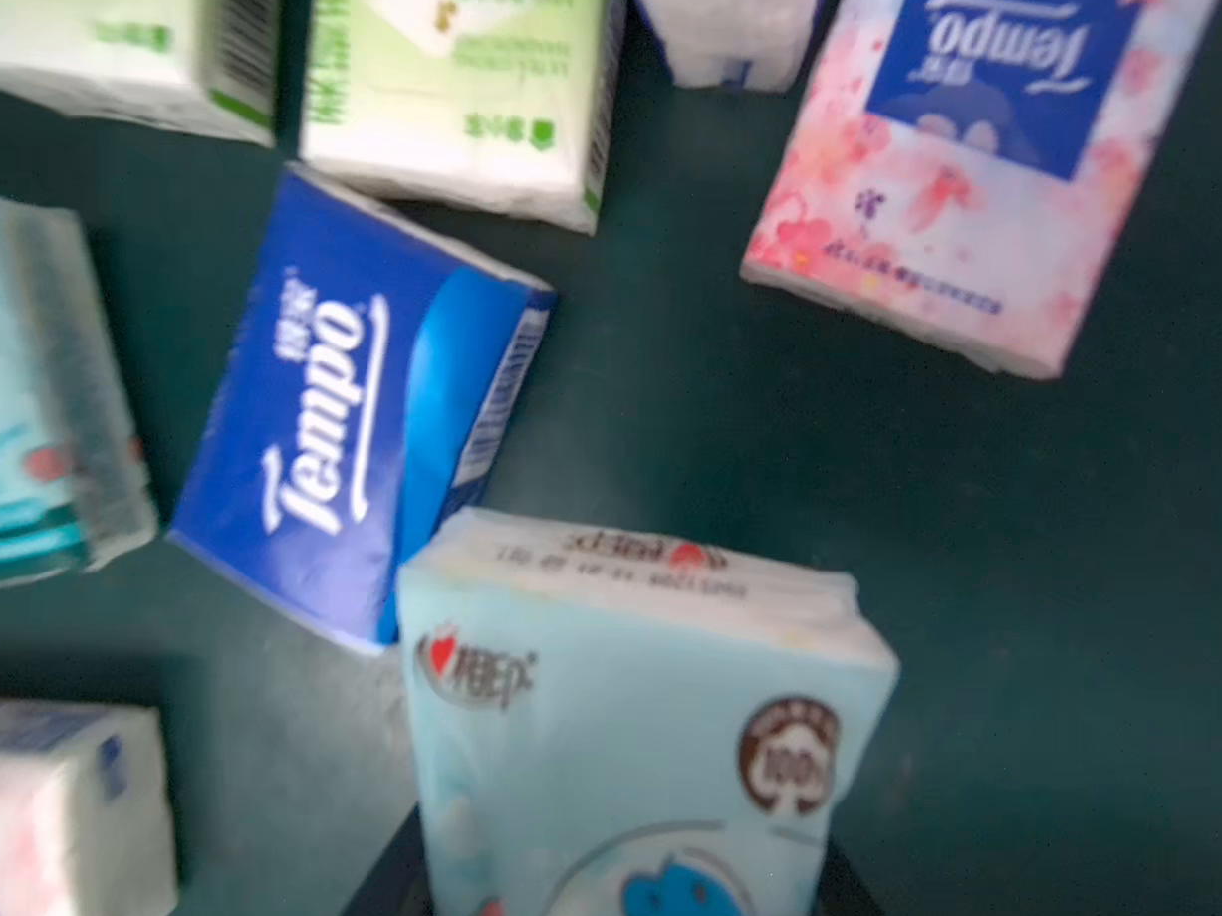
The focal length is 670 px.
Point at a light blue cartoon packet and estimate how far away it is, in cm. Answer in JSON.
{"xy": [643, 740], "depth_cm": 6.3}
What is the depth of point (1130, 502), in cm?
13.6
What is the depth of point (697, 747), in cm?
6.2
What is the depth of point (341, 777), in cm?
17.2
